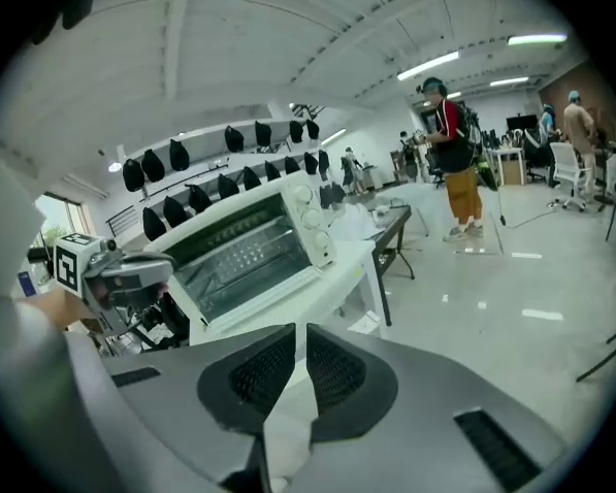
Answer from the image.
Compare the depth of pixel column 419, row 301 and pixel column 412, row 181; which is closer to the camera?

pixel column 419, row 301

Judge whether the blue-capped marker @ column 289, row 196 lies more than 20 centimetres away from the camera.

not in view

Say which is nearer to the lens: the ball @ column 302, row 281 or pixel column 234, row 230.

ball not found

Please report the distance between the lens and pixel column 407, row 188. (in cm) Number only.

167.6

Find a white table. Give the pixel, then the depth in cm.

column 362, row 259, 44.9 centimetres

